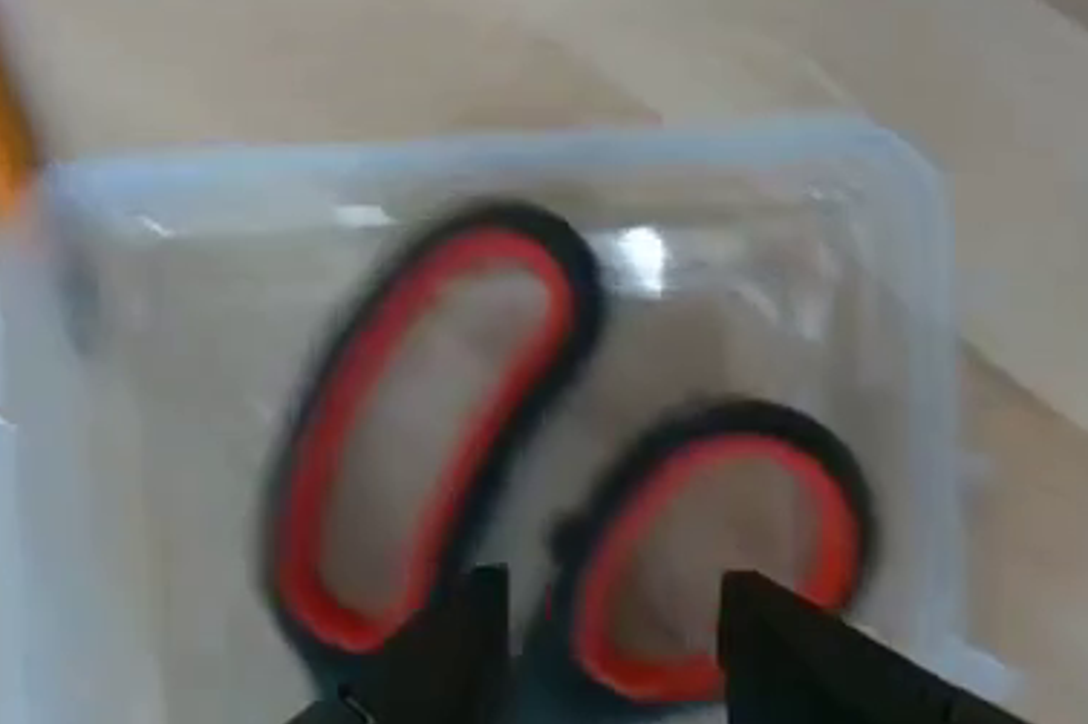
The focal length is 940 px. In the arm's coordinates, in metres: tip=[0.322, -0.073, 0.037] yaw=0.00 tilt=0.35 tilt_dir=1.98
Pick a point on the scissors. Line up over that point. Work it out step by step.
Scissors: pixel (595, 690)
Spot straight below the gripper: (629, 566)
Gap right in the picture ≈ -0.005 m
Gap up in the picture ≈ -0.019 m
Picture right, in the arm's axes = (cos(yaw), sin(yaw)) = (cos(0.00), sin(0.00)) = (1.000, 0.000)
Picture up, in the arm's axes = (-sin(yaw), cos(yaw)) = (0.000, 1.000)
Move = gap right * picture right + gap up * picture up = -0.005 * (1.000, 0.000) + (-0.019) * (0.000, 1.000) = (-0.005, -0.019) m
Goal = tip + move = (0.322, -0.073) + (-0.005, -0.019) = (0.317, -0.092) m
Distance to move = sqrt((-0.005)^2 + (-0.019)^2) = 0.01965 m
Lined up already (within 0.02 m)? 0.01965 < 0.02, so yes
